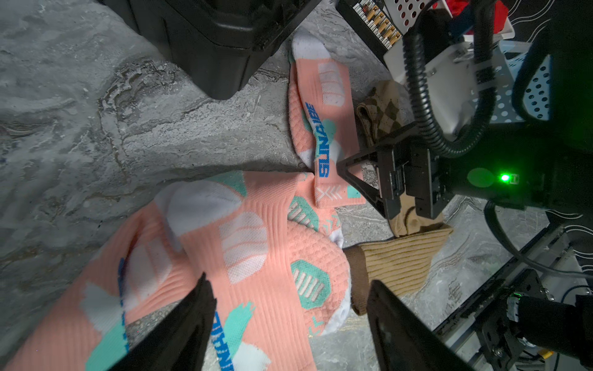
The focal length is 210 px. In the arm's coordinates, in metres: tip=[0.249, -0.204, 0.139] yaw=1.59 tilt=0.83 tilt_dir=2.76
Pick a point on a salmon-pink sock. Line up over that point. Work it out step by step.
Salmon-pink sock: at (243, 244)
Going straight down, the gripper lands at: (247, 266)
Error right in the image ~ -0.005 m
Error up in the image ~ 0.018 m
Image right, in the arm's axes = (cos(yaw), sin(yaw)) = (cos(1.59), sin(1.59)) = (-0.019, 1.000)
Image up, in the arm's axes = (-sin(yaw), cos(yaw)) = (-1.000, -0.019)
Move = error right * image right + error up * image up = -0.005 * (-0.019, 1.000) + 0.018 * (-1.000, -0.019) = (-0.018, -0.005) m
Goal = tip + move = (0.249, -0.204) + (-0.018, -0.005) = (0.231, -0.209) m
Distance to move = sqrt((-0.018)**2 + (-0.005)**2) = 0.019 m
Lined up before the move (within 0.02 m)? 0.019 < 0.02, so yes
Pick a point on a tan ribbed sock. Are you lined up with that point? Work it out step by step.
Tan ribbed sock: at (401, 257)
Going straight down, the gripper lands at: (247, 266)
Error right in the image ~ 0.204 m
Error up in the image ~ -0.001 m
Image right, in the arm's axes = (cos(yaw), sin(yaw)) = (cos(1.59), sin(1.59)) = (-0.019, 1.000)
Image up, in the arm's axes = (-sin(yaw), cos(yaw)) = (-1.000, -0.019)
Move = error right * image right + error up * image up = 0.204 * (-0.019, 1.000) + (-0.001) * (-1.000, -0.019) = (-0.003, 0.204) m
Goal = tip + move = (0.249, -0.204) + (-0.003, 0.204) = (0.246, 0.000) m
Distance to move = sqrt((-0.003)**2 + 0.204**2) = 0.204 m
Lined up (within 0.02 m)? 0.204 >= 0.02, so no
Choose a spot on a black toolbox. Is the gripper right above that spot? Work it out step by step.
Black toolbox: at (208, 41)
Going straight down, the gripper lands at: (247, 266)
Error right in the image ~ -0.049 m
Error up in the image ~ 0.145 m
Image right, in the arm's axes = (cos(yaw), sin(yaw)) = (cos(1.59), sin(1.59)) = (-0.019, 1.000)
Image up, in the arm's axes = (-sin(yaw), cos(yaw)) = (-1.000, -0.019)
Move = error right * image right + error up * image up = -0.049 * (-0.019, 1.000) + 0.145 * (-1.000, -0.019) = (-0.144, -0.052) m
Goal = tip + move = (0.249, -0.204) + (-0.144, -0.052) = (0.105, -0.256) m
Distance to move = sqrt((-0.144)**2 + (-0.052)**2) = 0.153 m
Lined up (within 0.02 m)? 0.153 >= 0.02, so no
